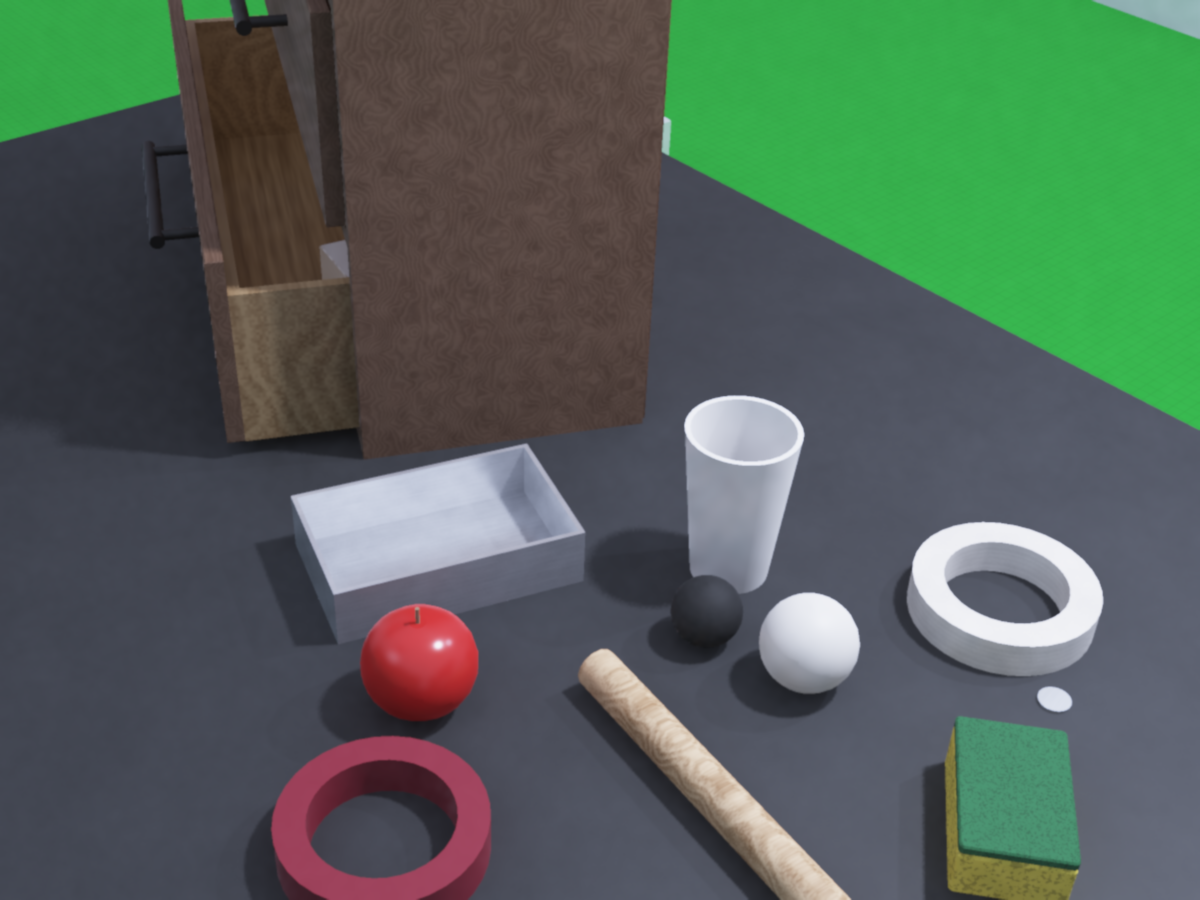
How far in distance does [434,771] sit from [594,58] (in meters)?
0.429

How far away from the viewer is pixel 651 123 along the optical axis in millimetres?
963

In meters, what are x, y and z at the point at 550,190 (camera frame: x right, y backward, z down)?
(-0.031, -0.971, -0.163)

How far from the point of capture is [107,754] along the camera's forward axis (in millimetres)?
833

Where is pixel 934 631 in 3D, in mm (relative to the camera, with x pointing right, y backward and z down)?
(200, -921, 108)

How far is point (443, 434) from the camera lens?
3.476 ft

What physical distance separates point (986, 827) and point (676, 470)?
0.365 meters

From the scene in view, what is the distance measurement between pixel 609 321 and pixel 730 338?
182 mm

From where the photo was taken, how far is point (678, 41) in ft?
13.431

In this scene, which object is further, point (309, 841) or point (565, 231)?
point (565, 231)

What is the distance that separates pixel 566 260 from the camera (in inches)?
39.54

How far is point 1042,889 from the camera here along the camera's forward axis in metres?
0.766

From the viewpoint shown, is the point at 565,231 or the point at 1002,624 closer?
the point at 1002,624

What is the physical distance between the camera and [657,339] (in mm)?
1192

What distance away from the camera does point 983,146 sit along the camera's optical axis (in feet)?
11.925

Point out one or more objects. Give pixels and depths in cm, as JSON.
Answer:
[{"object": "tray", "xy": [434, 534], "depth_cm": 98.8}]

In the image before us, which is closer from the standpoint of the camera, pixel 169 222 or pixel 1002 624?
pixel 1002 624

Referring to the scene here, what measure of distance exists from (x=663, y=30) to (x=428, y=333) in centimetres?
24.5
